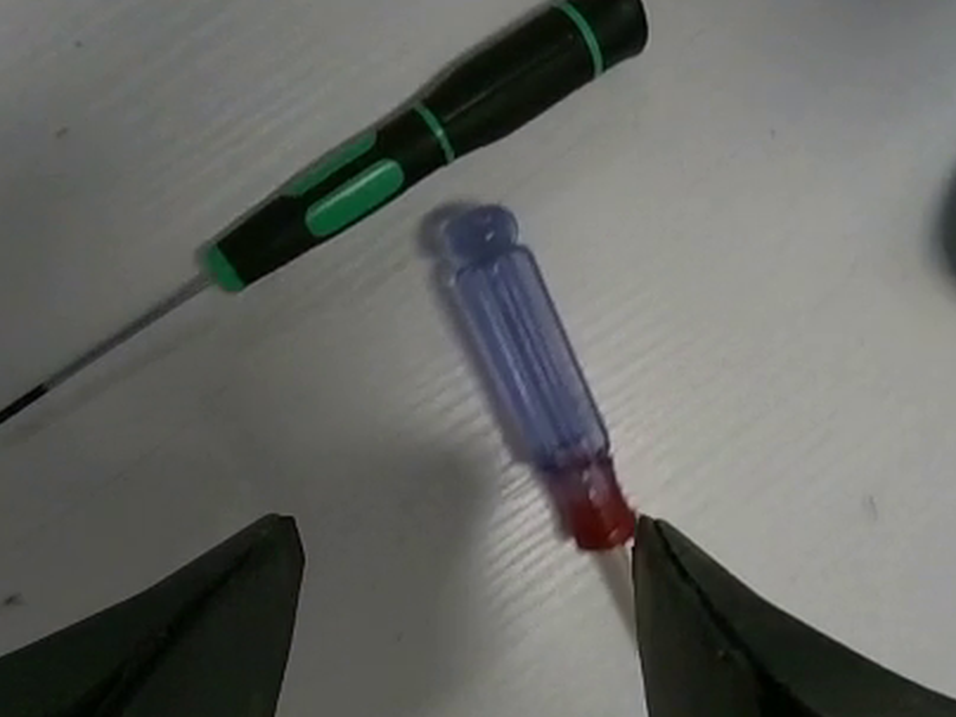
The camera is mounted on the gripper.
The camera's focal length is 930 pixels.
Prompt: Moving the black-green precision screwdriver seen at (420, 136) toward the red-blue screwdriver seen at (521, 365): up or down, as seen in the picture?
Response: down

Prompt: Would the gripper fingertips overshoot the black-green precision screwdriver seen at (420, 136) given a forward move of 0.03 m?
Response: no

